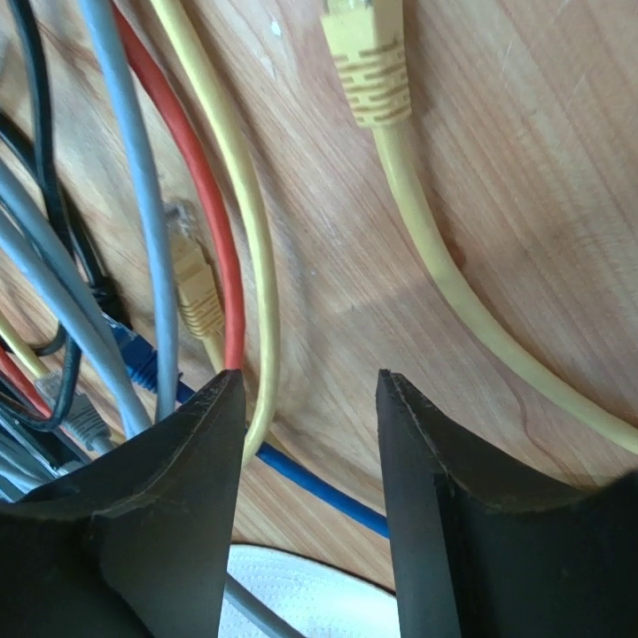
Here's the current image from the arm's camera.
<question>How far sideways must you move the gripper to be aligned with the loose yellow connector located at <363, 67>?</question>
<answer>Close to 1.1 cm right.</answer>
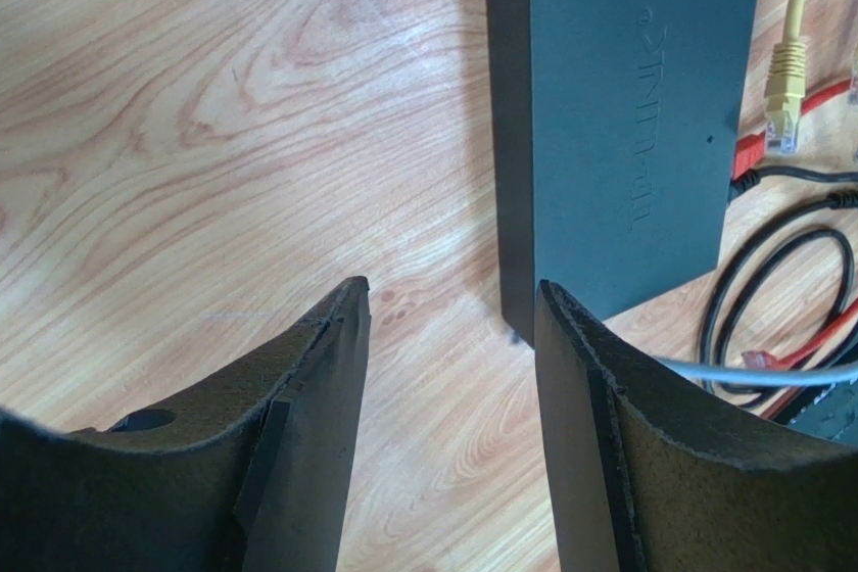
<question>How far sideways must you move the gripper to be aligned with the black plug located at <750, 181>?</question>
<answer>Close to 13.5 cm right.</answer>
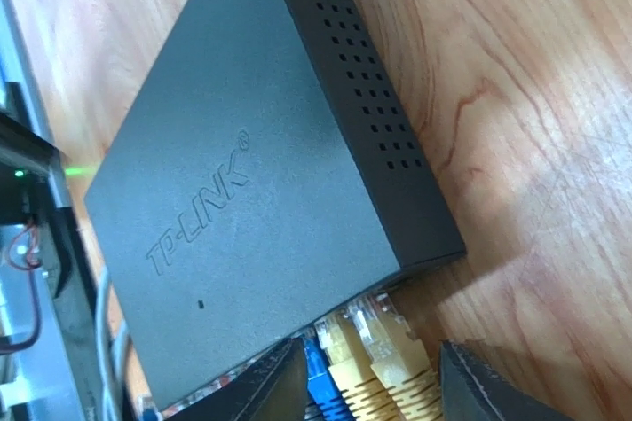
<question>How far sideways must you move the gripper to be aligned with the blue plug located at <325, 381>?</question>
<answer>Close to 1.5 cm left.</answer>
